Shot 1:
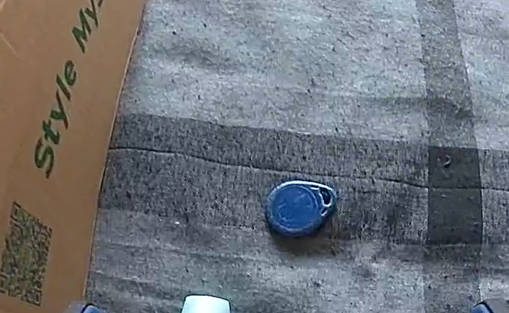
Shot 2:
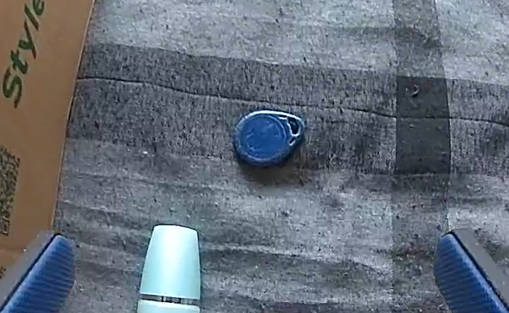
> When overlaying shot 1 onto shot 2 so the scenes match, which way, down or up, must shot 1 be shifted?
Up
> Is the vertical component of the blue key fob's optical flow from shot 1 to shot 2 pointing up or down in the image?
Up
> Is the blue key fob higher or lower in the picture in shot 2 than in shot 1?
Higher
